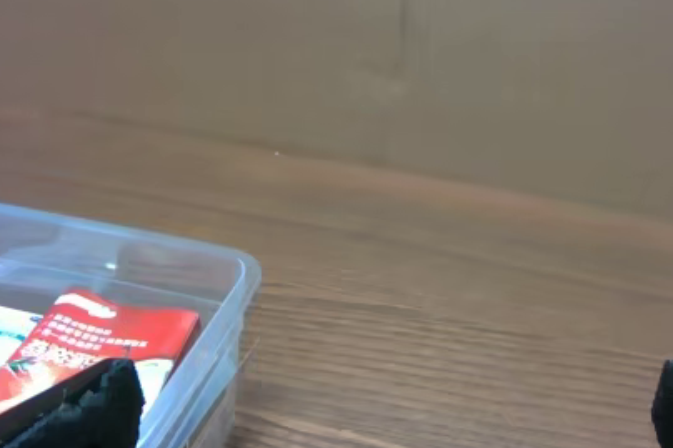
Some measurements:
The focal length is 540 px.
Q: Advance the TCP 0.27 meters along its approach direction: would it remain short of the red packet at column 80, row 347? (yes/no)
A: No
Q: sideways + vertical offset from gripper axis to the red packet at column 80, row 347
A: 0.143 meters to the left / 0.097 meters down
